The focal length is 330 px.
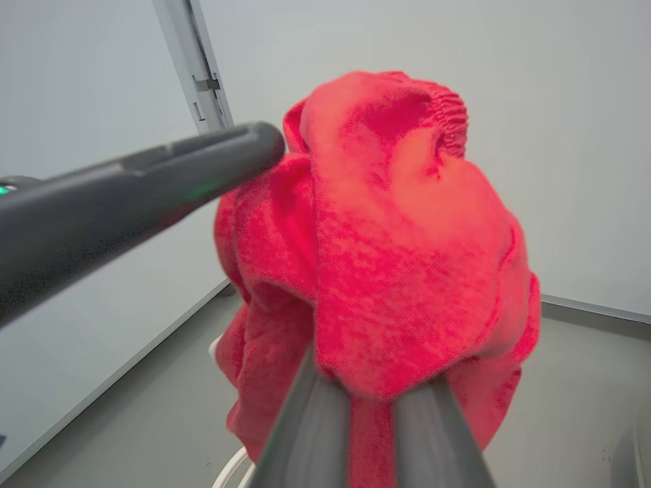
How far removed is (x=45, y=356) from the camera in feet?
1.81

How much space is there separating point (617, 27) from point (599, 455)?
621 mm

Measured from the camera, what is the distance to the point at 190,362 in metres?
0.84

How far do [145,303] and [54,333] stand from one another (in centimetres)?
15.4

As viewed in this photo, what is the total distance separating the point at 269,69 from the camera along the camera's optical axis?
73.4 centimetres

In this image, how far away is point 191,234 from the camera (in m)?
0.77

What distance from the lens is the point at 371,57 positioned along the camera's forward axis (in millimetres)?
604

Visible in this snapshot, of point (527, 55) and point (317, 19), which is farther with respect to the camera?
point (317, 19)

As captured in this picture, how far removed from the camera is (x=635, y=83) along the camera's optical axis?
1.394 feet

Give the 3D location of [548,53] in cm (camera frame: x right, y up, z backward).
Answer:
(32.2, 27.8, -46.4)

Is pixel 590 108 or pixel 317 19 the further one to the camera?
pixel 317 19

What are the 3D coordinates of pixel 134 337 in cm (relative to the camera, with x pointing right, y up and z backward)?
(-37.1, -18.2, -67.5)

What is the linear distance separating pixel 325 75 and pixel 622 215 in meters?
0.59

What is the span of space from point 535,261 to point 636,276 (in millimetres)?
171

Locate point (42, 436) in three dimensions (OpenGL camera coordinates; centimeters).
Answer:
(-46.7, -31.6, -55.2)

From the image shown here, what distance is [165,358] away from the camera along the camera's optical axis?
0.85 m

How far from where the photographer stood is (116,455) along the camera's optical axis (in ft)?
2.11

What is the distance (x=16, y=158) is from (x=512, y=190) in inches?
30.64

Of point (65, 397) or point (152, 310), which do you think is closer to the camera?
point (65, 397)

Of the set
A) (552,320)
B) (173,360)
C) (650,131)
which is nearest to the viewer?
(650,131)

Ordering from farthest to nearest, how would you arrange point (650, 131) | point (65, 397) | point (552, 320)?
1. point (552, 320)
2. point (65, 397)
3. point (650, 131)

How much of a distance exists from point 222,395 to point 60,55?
2.163ft

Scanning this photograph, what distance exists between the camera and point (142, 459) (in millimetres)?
628
